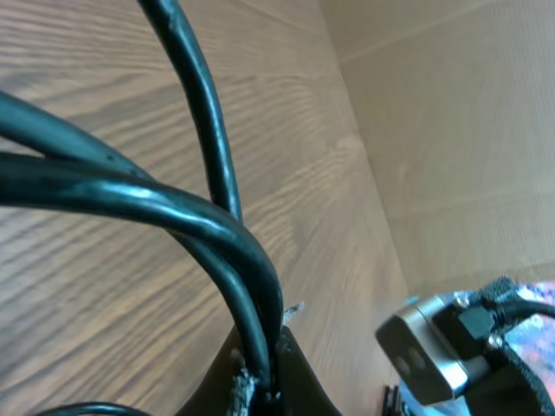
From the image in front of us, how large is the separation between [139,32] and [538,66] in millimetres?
761

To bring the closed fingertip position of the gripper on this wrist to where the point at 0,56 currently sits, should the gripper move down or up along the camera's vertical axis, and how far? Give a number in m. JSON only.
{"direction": "up", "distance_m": 0.103}

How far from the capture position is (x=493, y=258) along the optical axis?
849 mm

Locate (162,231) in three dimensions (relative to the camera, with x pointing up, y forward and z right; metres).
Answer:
(-0.015, 0.233, -0.072)

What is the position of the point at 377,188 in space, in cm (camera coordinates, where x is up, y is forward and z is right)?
(4.5, 89.3, 23.5)

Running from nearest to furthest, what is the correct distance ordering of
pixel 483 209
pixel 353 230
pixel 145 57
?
pixel 145 57 → pixel 353 230 → pixel 483 209

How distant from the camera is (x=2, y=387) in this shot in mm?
138

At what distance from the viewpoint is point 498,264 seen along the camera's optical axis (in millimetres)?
849

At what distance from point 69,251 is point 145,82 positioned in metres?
0.13

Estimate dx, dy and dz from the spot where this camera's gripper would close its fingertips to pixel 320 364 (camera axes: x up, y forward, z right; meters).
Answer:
(-0.130, 0.298, 0.049)

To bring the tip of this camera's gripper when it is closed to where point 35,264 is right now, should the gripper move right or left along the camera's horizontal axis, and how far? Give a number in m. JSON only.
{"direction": "left", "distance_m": 0.101}

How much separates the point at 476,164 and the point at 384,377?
48.6 centimetres

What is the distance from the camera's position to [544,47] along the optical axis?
0.71m

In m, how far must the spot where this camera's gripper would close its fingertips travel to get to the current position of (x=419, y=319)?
0.10

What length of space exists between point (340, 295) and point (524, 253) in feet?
1.84

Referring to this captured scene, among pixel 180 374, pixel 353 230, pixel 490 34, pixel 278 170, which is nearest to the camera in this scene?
pixel 180 374

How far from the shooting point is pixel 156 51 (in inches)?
10.58

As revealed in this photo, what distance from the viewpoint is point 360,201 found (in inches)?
28.07

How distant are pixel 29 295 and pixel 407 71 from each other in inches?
32.08

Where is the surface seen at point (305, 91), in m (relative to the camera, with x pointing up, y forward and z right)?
(0.177, 0.574, 0.043)

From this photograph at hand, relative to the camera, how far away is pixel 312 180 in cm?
50.5

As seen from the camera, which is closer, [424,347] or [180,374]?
[424,347]

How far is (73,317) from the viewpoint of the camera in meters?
0.17

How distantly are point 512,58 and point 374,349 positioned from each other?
607mm

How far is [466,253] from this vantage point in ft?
2.84

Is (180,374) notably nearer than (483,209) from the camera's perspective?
Yes

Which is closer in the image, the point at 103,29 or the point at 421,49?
the point at 103,29
